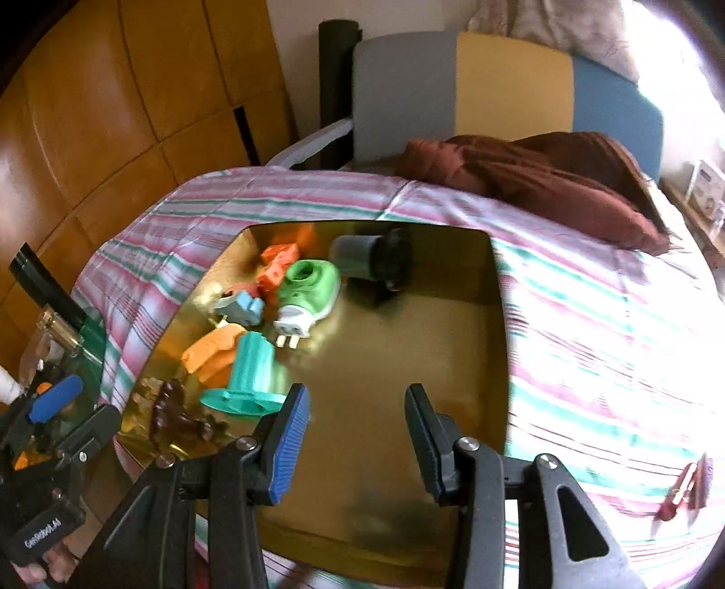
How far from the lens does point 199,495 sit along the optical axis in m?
0.06

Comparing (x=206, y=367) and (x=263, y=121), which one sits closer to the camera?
(x=206, y=367)

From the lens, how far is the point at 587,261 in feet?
0.88

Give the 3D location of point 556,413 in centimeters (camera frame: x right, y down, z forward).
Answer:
(16.1, 7.9, 17.1)

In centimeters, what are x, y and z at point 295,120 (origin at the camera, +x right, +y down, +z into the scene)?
(-32.4, -103.4, 117.9)

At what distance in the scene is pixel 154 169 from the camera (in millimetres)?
680

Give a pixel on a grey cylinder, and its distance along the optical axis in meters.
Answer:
(354, 257), 0.255 meters

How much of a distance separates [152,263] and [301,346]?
1.258 feet

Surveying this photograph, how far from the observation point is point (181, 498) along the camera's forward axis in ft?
0.18

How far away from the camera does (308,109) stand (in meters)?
1.11

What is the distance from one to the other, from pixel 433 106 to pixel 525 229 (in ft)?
2.18

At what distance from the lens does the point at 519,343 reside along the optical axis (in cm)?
21.0

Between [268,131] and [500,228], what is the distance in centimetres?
123.2

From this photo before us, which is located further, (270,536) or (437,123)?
(437,123)

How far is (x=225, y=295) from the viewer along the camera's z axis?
280mm

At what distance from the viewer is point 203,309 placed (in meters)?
0.26

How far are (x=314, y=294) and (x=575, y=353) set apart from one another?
0.818 ft

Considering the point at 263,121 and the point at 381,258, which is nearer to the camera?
the point at 381,258
